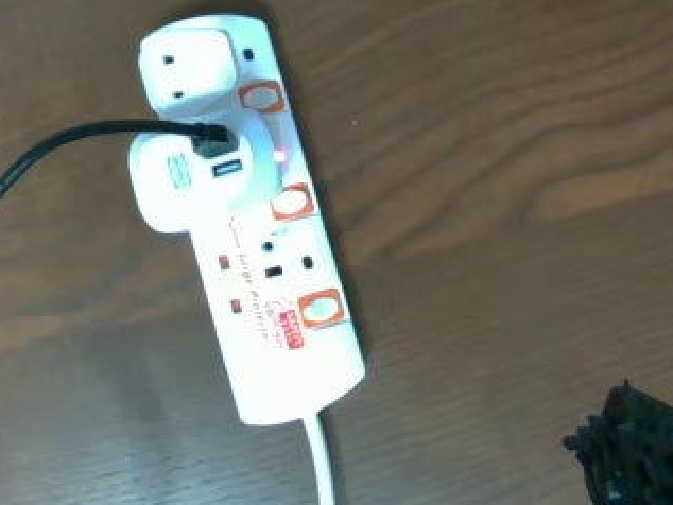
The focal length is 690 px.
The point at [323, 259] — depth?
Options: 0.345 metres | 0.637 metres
0.345 metres
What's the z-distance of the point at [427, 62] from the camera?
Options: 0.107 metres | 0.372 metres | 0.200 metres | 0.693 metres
0.372 metres
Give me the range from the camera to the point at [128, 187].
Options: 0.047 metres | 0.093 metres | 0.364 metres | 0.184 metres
0.364 metres
